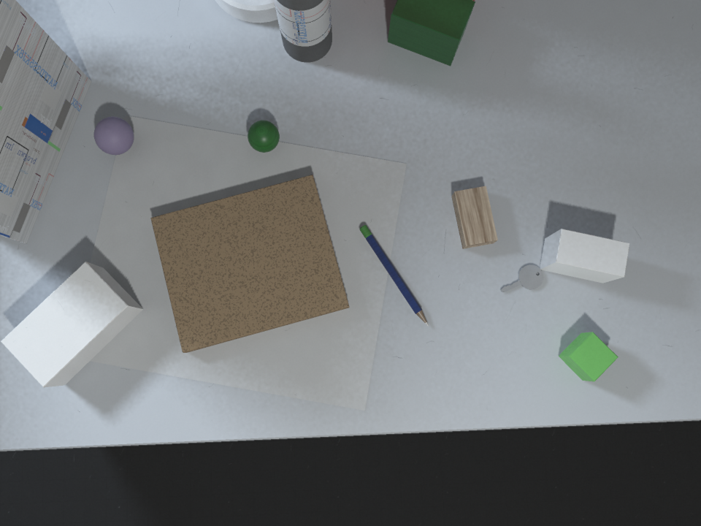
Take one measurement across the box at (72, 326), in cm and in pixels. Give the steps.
Actual size ≈ 7.8 cm
Opposite edges: (45, 299), (97, 352)
Size in pixels = √((97 − 45)² + (352 − 299)²) = 74 px
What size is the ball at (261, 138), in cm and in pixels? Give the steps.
Actual size ≈ 3.5 cm
Opposite edges: (256, 150), (270, 122)
Size in pixels = √((270 − 256)² + (150 − 122)²) = 31 px
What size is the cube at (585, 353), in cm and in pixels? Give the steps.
Actual size ≈ 4.4 cm
Opposite edges: (573, 341), (603, 371)
Size in pixels = √((603 − 573)² + (371 − 341)²) = 42 px
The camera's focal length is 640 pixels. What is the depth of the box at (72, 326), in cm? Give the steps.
Depth = focal length × actual size ÷ size in pixels = 640 × 7.8 ÷ 74 = 67.5 cm
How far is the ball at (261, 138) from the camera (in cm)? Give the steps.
Depth = focal length × actual size ÷ size in pixels = 640 × 3.5 ÷ 31 = 72.3 cm
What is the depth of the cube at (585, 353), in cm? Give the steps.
Depth = focal length × actual size ÷ size in pixels = 640 × 4.4 ÷ 42 = 67.0 cm
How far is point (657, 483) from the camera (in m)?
1.556
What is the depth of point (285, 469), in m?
1.557
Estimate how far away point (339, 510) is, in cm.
154.4
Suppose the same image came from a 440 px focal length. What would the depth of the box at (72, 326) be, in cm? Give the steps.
Depth = focal length × actual size ÷ size in pixels = 440 × 7.8 ÷ 74 = 46.4 cm
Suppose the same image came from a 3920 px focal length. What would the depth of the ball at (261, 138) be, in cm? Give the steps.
Depth = focal length × actual size ÷ size in pixels = 3920 × 3.5 ÷ 31 = 442.6 cm
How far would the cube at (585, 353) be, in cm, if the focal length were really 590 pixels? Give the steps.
Depth = focal length × actual size ÷ size in pixels = 590 × 4.4 ÷ 42 = 61.8 cm
